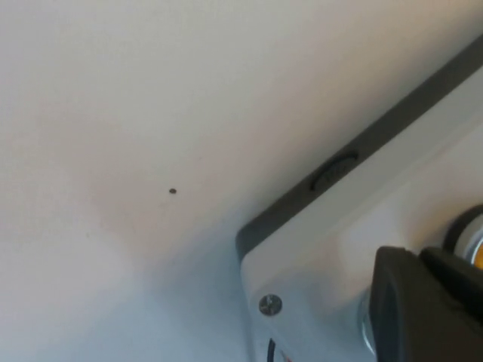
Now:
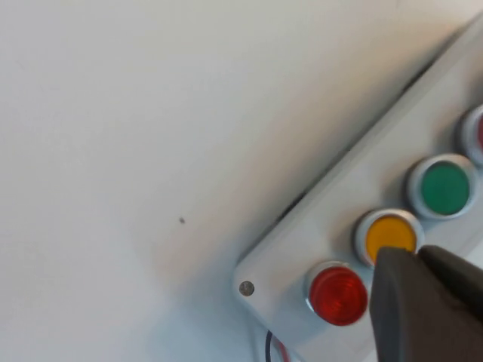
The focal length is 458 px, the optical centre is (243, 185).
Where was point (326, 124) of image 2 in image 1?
[372, 62]
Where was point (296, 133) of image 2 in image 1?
[329, 72]
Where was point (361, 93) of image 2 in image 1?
[425, 21]
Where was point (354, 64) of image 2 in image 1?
out of view
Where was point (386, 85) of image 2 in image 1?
[461, 12]
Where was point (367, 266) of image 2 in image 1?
hidden
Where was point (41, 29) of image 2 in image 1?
out of view
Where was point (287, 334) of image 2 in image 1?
out of view
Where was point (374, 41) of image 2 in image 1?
out of view
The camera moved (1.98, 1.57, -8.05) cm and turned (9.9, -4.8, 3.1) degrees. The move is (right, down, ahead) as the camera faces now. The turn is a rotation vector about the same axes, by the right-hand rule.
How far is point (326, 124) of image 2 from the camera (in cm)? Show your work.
Same point in image 1: (372, 62)
Lens distortion: small
Without the rotation = (372, 62) rotated by (-9.9, 4.8, -3.1) degrees = (405, 134)
Shift in x = 405 - 326 = 79 px
Pixels from centre = 405 - 243 = 162 px
Depth = (focal length * move right - pixels from centre * move ahead) / shift = (458 * 1.98 - 162 * (-8.05)) / 79 = (906.84 - (-1304.1)) / 79 = 2210.94 / 79 = 28.0 cm
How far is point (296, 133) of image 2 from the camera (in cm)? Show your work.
Same point in image 1: (329, 72)
Lens distortion: small
Without the rotation = (329, 72) rotated by (-9.9, 4.8, -3.1) degrees = (362, 147)
Shift in x = 362 - 296 = 66 px
Pixels from centre = 362 - 243 = 119 px
Depth = (focal length * move right - pixels from centre * move ahead) / shift = (458 * 1.98 - 119 * (-8.05)) / 66 = (906.84 - (-957.95)) / 66 = 1864.79 / 66 = 28.3 cm
